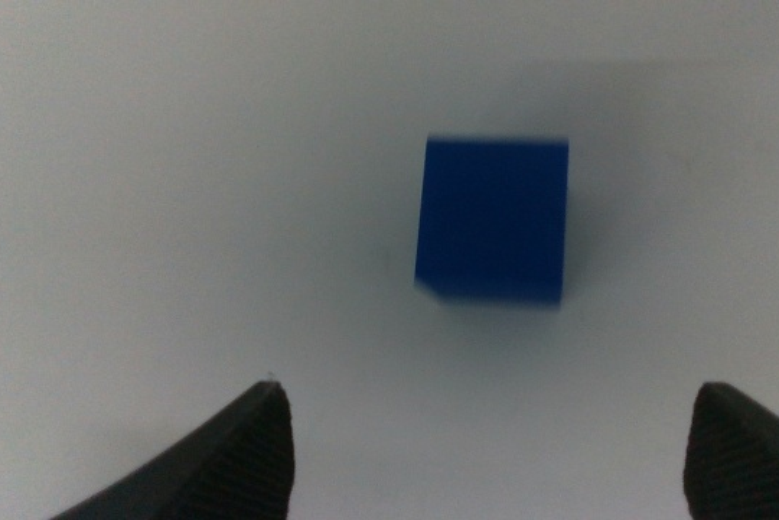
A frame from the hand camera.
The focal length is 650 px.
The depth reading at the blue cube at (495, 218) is 21.9 cm.
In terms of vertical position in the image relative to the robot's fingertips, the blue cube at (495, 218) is further up.
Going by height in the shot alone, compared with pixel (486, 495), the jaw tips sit higher.
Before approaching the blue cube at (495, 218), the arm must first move 0.8 cm right and 1.0 cm up.
